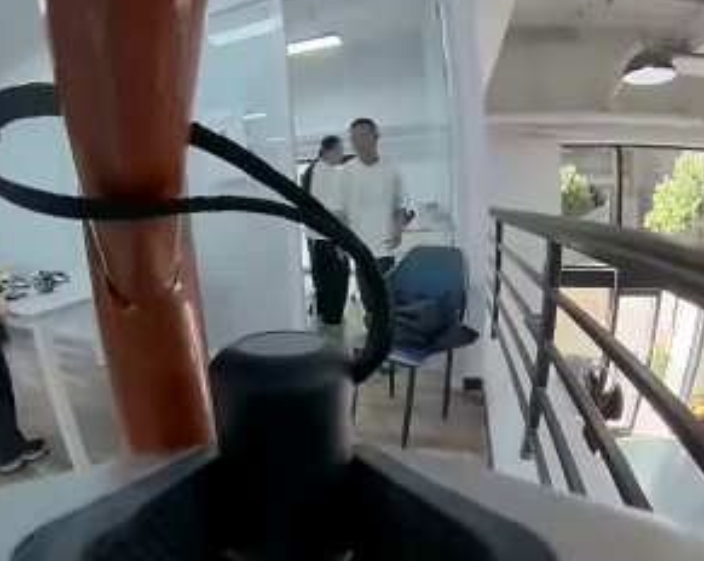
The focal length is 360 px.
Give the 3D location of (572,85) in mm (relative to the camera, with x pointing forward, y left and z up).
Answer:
(4194, -2956, 2483)

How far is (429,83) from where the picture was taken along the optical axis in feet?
6.67

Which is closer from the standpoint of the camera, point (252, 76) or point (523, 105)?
point (252, 76)

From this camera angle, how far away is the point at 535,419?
1.34m

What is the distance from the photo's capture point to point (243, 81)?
2.07 m

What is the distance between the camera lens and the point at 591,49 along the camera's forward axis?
13.104 feet

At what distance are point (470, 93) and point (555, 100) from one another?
349.4cm

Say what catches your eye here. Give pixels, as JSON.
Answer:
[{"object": "umbrella", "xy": [281, 448]}]

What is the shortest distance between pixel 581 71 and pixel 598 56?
0.32 meters

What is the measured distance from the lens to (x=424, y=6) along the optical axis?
1.90 meters

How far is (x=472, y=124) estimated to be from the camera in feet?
6.05

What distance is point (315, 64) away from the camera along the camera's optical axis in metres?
2.22

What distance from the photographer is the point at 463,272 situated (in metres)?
1.74

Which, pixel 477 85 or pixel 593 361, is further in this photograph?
pixel 593 361

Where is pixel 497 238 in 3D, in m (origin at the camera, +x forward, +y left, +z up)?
(2.464, -0.997, 0.283)

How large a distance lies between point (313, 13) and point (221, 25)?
62.3cm

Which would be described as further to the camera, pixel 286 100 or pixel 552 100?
pixel 552 100

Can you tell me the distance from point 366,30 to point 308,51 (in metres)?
0.42
